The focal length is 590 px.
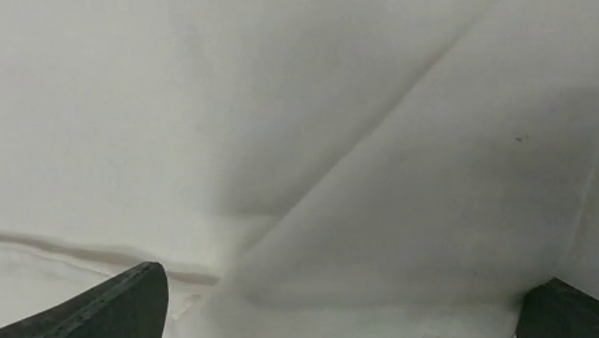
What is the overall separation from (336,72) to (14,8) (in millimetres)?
91

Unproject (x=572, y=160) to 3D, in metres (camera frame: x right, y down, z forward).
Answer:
(0.060, -0.002, 0.124)

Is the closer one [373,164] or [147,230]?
[373,164]

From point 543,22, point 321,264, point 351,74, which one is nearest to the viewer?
point 543,22

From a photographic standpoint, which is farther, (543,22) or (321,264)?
(321,264)

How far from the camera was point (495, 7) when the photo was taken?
0.12 metres

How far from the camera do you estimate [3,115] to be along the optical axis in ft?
0.60

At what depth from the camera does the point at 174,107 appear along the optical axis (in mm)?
159

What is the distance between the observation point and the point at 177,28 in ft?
0.49

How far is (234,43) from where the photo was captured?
144 mm

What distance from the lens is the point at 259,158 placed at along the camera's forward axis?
156 mm

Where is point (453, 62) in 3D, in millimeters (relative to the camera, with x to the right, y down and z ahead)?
(33, -23, 125)

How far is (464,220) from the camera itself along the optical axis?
0.453 feet

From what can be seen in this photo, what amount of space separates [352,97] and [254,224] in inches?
1.94

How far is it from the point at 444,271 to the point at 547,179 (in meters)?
0.04

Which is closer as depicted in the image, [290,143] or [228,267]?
[290,143]

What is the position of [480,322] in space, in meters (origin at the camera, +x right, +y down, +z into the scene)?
(0.048, 0.040, 0.148)

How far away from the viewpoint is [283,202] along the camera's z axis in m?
0.16

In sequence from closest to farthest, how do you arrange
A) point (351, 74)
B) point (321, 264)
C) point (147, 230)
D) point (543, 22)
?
1. point (543, 22)
2. point (351, 74)
3. point (321, 264)
4. point (147, 230)

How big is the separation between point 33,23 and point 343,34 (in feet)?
0.29

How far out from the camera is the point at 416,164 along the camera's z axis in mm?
137
